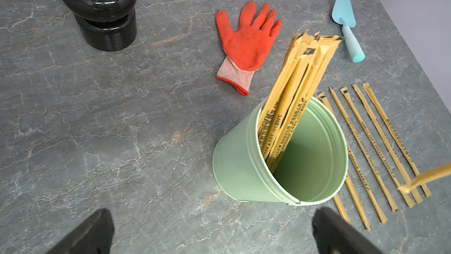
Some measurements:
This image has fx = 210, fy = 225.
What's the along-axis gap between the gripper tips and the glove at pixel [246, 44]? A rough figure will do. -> about 369 millimetres
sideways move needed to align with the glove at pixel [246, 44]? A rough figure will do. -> 78 millimetres right
